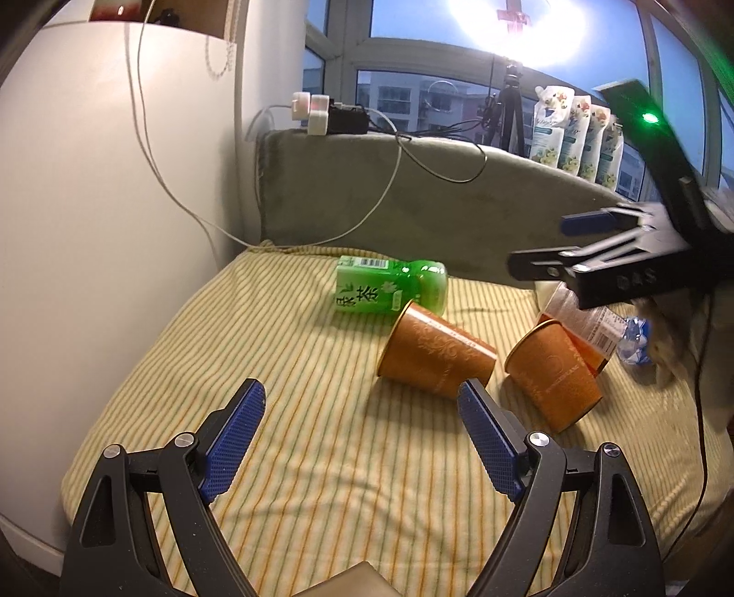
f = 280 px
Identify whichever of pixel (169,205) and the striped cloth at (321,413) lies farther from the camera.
Looks like pixel (169,205).

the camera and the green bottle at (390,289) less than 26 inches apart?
yes

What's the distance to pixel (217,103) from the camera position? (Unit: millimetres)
Its depth is about 319 millimetres.

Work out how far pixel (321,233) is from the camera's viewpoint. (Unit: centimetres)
47 centimetres from the camera.

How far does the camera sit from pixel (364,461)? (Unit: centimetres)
It's about 18 centimetres away.

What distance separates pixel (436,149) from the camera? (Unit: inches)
About 14 inches from the camera.

